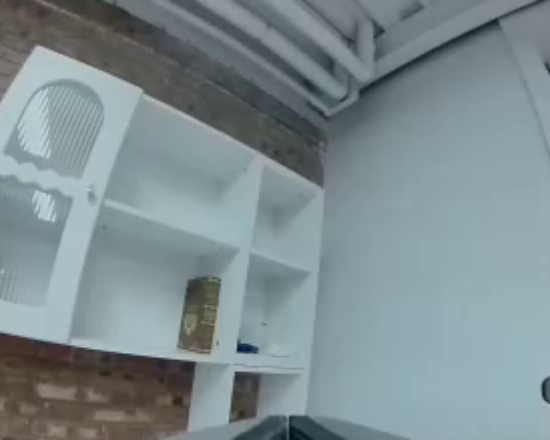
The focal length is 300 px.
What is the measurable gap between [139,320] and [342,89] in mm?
1338

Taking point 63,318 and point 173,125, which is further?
point 173,125

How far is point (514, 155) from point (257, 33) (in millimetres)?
1099

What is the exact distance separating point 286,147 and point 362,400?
1.231 m

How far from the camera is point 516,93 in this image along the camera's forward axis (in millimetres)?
985

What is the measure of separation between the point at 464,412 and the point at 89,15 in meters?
2.009

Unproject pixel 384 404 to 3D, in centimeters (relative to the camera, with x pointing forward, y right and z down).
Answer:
(94.8, 40.9, 67.6)

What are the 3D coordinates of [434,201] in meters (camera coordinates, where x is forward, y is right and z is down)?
(1.124, 0.629, -0.085)

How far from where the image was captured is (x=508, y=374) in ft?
2.269

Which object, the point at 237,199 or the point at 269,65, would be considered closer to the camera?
the point at 237,199

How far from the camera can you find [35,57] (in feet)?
1.966

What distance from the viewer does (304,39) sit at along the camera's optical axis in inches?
59.74

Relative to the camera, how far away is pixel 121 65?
3.574 feet

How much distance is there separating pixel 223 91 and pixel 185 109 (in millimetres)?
249

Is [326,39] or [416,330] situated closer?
[416,330]

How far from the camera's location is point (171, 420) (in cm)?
85.1

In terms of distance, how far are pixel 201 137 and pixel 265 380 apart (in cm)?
85.0

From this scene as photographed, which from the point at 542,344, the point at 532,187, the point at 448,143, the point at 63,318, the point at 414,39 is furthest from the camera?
the point at 414,39

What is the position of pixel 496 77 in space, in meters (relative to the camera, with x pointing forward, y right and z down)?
(1.073, 0.915, -0.633)

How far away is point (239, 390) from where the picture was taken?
103.4cm

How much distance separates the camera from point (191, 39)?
52.73 inches

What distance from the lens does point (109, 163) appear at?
660mm

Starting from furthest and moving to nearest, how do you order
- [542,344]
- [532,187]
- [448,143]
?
1. [448,143]
2. [532,187]
3. [542,344]
